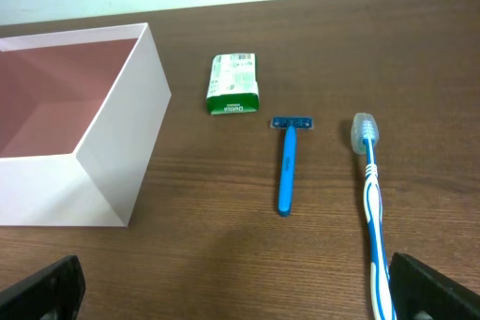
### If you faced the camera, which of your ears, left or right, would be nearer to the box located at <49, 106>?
right

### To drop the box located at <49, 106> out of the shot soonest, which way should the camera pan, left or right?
right

